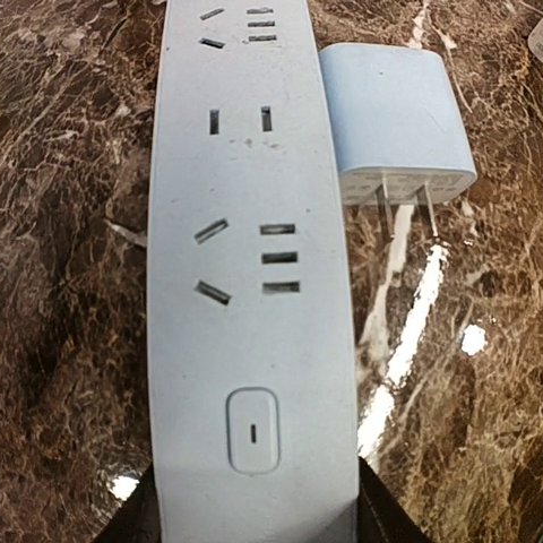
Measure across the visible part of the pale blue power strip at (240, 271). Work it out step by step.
True span ≈ 4.3 cm
Edge pixels: (147, 275), (347, 268)
Span in the image = √((347 − 147)² + (275 − 268)²) = 200 px
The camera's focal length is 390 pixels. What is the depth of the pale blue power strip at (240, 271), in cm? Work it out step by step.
Distance from the camera = focal length × true span / span in the image = 390 × 4.3 / 200 = 8.4 cm
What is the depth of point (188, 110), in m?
0.09
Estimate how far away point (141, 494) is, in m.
0.07
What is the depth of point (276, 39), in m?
0.10
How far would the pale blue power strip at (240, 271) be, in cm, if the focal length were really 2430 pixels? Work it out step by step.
Distance from the camera = focal length × true span / span in the image = 2430 × 4.3 / 200 = 52.2 cm
